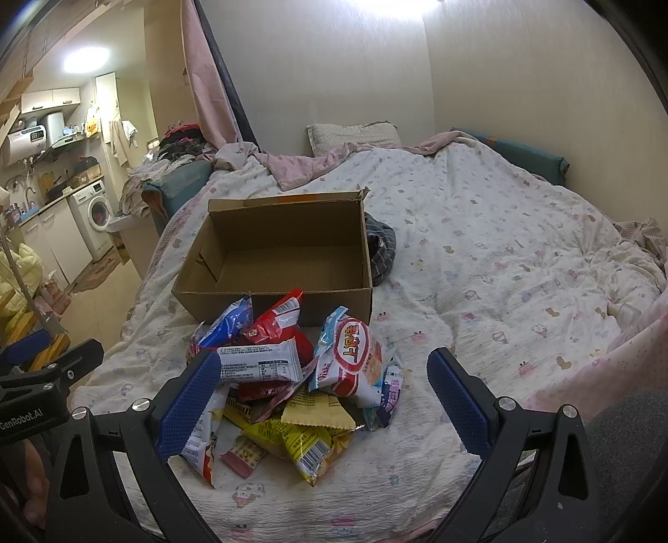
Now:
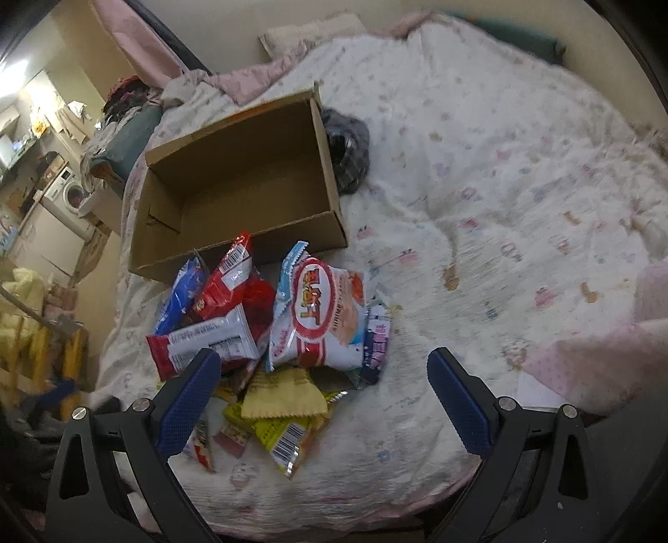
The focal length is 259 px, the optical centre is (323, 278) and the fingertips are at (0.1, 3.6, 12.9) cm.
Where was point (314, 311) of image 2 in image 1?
[354, 352]
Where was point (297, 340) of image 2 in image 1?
[339, 369]
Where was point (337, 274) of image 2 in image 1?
[370, 333]
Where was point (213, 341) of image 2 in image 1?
[263, 360]
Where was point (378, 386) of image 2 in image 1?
[388, 428]
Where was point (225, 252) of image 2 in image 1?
[278, 299]
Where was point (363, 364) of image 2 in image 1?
[380, 405]
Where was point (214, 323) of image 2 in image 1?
[267, 347]
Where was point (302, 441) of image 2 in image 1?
[326, 457]
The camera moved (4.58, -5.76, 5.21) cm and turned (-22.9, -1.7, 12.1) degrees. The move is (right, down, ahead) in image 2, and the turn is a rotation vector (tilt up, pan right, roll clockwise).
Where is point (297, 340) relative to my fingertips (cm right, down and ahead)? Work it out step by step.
In image 1: (339, 369)
Lens distortion: small
With the camera's turn undone = (339, 369) rotated by (22.9, 1.7, -12.1) degrees = (353, 257)
Shift in y = 257 − 340 = -83 px
Pixels from centre = 257 − 278 = -21 px
Depth = (focal length × move down − pixels from centre × move ahead) / shift = (259 × (-5.76) − (-21) × 5.21) / (-83) = (-1491.84 − (-109.41)) / (-83) = -1382.43 / (-83) = 16.7 cm
Right of the camera = (x − centre x) × depth / focal length = (297 − 323) × 16.7 / 259 = -1.7 cm
Down from the camera = (y − centre y) × depth / focal length = (340 − 278) × 16.7 / 259 = 4.0 cm
Offset = (right, down, depth) − fingertips = (-1.7, 4.0, 16.7) − (0.1, 3.6, 12.9) = (-1.8, 0.4, 3.8) cm
Would the fingertips close on that exact spot? no
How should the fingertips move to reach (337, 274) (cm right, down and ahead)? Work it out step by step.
In image 1: (370, 333)
Lens distortion: small
With the camera's turn undone = (370, 333) rotated by (22.9, 1.7, -12.1) degrees = (378, 217)
Shift in y = 217 − 274 = -57 px
Pixels from centre = 217 − 278 = -61 px
Depth = (focal length × move down − pixels from centre × move ahead) / shift = (259 × (-5.76) − (-61) × 5.21) / (-57) = (-1491.84 − (-317.81)) / (-57) = -1174.03 / (-57) = 20.6 cm
Right of the camera = (x − centre x) × depth / focal length = (337 − 323) × 20.6 / 259 = 1.1 cm
Down from the camera = (y − centre y) × depth / focal length = (274 − 278) × 20.6 / 259 = -0.3 cm
Offset = (right, down, depth) − fingertips = (1.1, -0.3, 20.6) − (0.1, 3.6, 12.9) = (1.0, -3.9, 7.7) cm
Would the fingertips close on that exact spot? no
